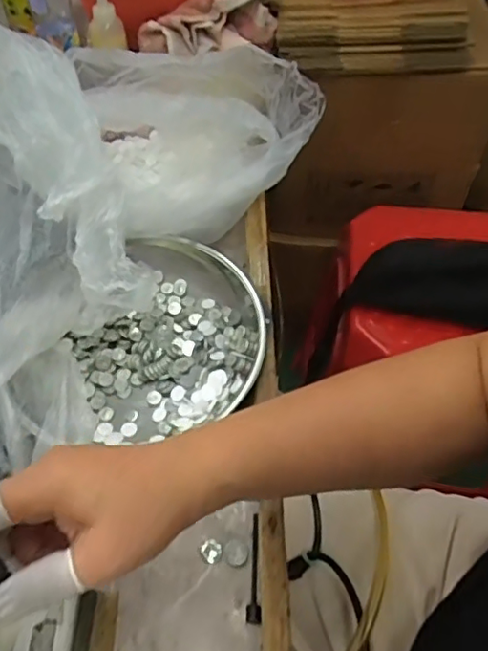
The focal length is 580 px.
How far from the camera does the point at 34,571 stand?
0.27 metres

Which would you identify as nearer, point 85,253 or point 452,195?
point 85,253

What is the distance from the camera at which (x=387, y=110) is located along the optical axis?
0.83 m

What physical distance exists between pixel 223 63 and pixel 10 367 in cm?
34.3

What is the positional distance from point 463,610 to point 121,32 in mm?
744

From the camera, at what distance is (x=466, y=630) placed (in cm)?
37.2

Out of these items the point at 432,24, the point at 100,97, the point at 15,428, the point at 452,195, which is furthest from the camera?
the point at 452,195

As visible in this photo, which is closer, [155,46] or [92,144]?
[92,144]

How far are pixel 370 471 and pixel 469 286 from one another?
42.7 cm

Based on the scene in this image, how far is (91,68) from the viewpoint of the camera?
556 mm

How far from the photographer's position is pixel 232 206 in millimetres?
576

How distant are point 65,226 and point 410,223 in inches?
20.58

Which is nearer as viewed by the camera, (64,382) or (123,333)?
(64,382)

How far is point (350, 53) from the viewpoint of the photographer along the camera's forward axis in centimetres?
74.2

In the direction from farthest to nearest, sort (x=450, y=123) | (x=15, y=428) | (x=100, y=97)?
(x=450, y=123) → (x=100, y=97) → (x=15, y=428)

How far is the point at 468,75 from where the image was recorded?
2.545ft

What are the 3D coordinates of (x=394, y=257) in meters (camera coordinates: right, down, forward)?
(0.186, -0.086, 0.738)

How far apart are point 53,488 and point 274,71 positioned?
0.43 m

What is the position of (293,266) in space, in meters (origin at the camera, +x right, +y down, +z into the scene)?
(0.087, -0.107, 1.044)

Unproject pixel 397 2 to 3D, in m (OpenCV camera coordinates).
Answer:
(0.203, -0.426, 0.754)

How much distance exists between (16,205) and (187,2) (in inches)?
16.42

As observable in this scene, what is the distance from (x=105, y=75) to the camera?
564 millimetres

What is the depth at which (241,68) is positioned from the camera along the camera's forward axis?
21.91 inches
